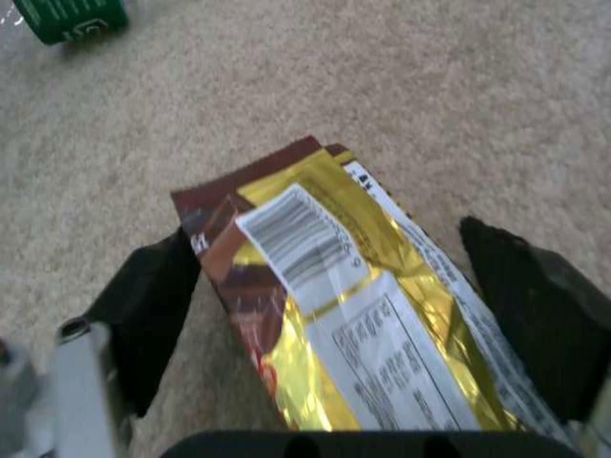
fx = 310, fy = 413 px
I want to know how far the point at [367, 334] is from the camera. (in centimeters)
8.6 centimeters.
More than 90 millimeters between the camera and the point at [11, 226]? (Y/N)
Y.
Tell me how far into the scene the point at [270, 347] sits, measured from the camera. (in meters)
0.089 meters.
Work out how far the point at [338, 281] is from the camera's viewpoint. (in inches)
3.7 inches.
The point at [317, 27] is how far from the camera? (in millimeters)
175 millimeters.
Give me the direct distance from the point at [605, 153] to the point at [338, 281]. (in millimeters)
108 millimeters.
